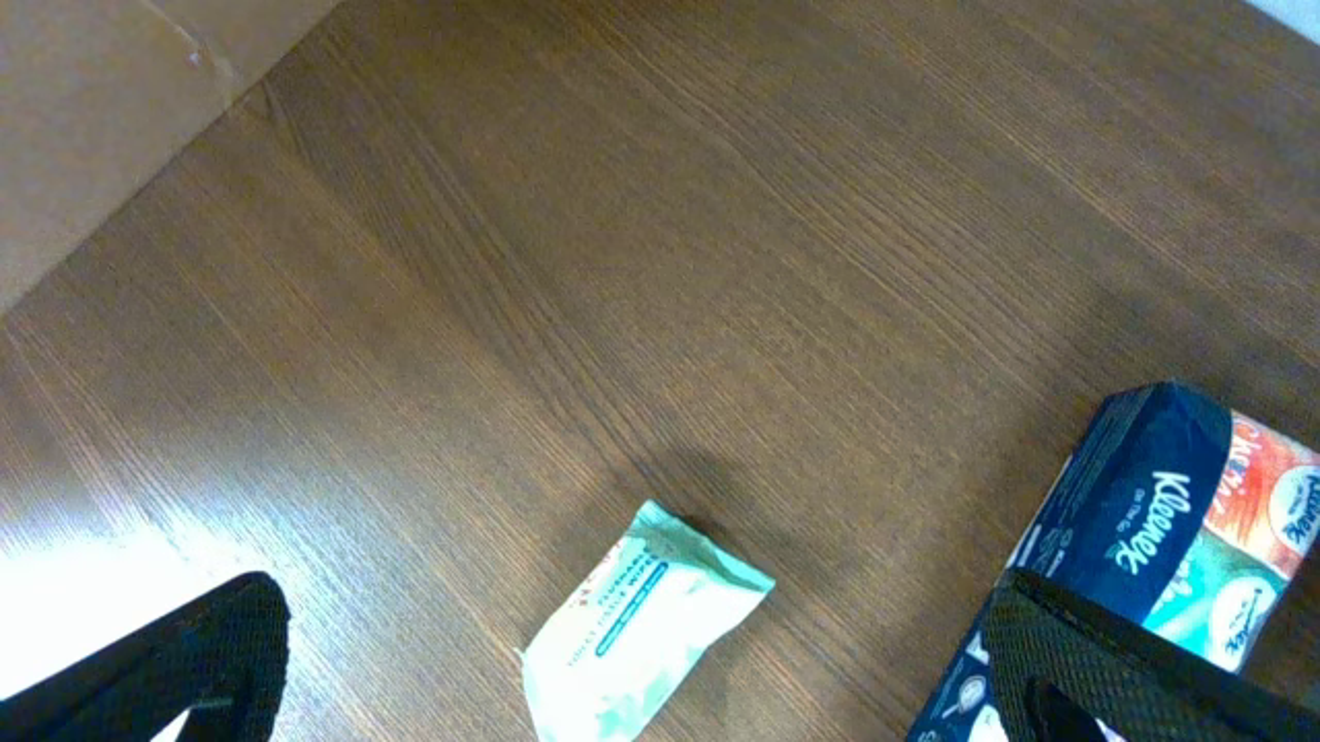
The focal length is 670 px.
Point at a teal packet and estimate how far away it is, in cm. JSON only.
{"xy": [667, 594], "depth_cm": 28.8}
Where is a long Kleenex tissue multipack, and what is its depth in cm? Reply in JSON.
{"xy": [1170, 532], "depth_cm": 25.8}
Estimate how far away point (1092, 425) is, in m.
0.323
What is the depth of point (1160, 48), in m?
0.362
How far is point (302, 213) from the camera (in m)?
0.402
